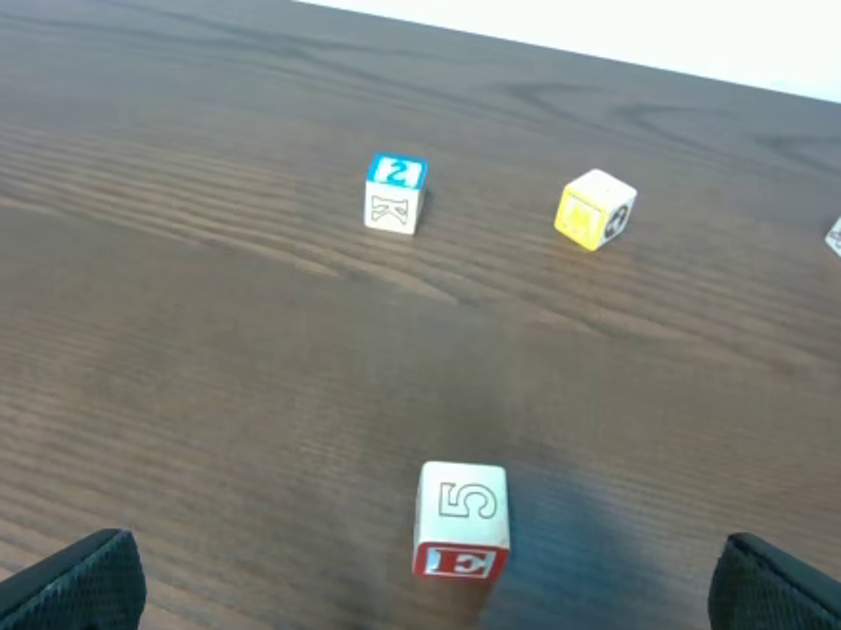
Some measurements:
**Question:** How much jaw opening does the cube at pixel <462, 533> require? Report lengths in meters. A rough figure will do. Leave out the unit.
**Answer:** 0.03

